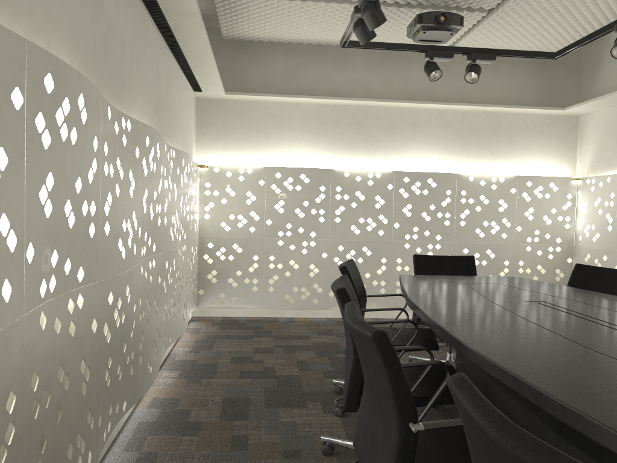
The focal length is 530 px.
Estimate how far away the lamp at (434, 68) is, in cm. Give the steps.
Edges: (434, 50), (434, 81)
Physical size ≈ 19.9 cm
Size in the image = 81 - 50 = 31 px
Distance = focal length · physical size / size in the image = 530 · 19.9 / 31 = 340.2 cm
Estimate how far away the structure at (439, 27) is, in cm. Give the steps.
Edges: (407, 27), (463, 27)
Physical size ≈ 39.3 cm
Size in the image = 463 - 407 = 56 px
Distance = focal length · physical size / size in the image = 530 · 39.3 / 56 = 371.9 cm
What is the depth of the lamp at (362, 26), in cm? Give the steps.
Edges: (354, 6), (374, 37)
Physical size ≈ 19.1 cm
Size in the image = √((374 - 354)² + (37 - 6)²) = 37 px
Distance = focal length · physical size / size in the image = 530 · 19.1 / 37 = 273.6 cm
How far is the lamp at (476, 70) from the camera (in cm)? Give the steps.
Edges: (466, 58), (496, 58)
Physical size ≈ 19.1 cm
Size in the image = 496 - 466 = 30 px
Distance = focal length · physical size / size in the image = 530 · 19.1 / 30 = 337.4 cm
